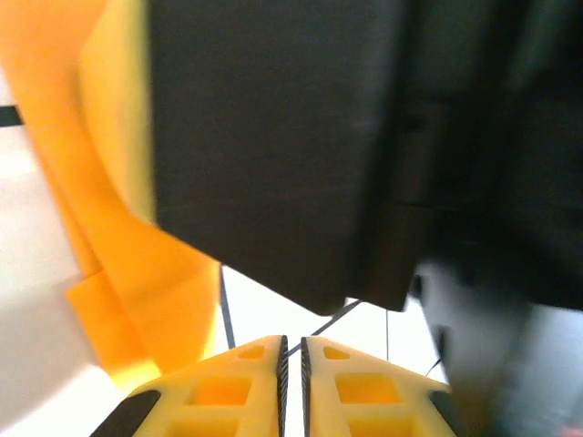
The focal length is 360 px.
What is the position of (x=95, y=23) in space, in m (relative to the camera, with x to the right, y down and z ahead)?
(-0.044, -0.045, 0.081)

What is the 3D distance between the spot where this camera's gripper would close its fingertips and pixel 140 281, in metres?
0.045

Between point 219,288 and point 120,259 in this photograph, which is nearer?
point 120,259

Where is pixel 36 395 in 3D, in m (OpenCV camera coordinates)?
(-0.060, 0.041, 0.084)

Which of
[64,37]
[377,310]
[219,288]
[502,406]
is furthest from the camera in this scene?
[377,310]

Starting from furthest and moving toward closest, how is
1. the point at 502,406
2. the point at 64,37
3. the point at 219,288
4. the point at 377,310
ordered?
the point at 377,310 > the point at 219,288 > the point at 64,37 > the point at 502,406

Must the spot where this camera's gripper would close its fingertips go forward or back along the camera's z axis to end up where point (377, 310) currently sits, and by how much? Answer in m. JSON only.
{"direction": "forward", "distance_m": 0.101}

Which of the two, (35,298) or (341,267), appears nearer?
(341,267)

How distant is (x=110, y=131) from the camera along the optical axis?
6.5 cm

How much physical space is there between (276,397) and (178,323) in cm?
5.1

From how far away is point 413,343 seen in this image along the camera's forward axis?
0.236m

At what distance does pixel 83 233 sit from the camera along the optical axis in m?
0.086

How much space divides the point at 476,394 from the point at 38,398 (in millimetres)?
94

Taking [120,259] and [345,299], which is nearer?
[345,299]

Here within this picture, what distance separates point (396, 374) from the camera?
0.226 ft

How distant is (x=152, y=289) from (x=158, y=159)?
5.4 centimetres

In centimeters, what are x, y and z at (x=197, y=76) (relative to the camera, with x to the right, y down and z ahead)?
(-1.3, -2.0, 5.0)

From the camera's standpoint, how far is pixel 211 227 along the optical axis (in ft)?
0.193

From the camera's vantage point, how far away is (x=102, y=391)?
95 millimetres

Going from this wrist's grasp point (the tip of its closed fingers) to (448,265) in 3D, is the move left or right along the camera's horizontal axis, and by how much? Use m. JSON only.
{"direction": "right", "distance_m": 0.025}

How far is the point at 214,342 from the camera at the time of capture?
0.119m

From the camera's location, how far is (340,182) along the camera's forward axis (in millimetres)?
52

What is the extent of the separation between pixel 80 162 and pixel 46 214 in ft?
0.045

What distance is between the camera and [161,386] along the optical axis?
65 mm

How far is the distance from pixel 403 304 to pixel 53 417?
0.088 metres

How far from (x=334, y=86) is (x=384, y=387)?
56mm

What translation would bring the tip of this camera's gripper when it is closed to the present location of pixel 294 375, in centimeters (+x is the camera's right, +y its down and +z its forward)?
(0.1, 3.2, 5.9)
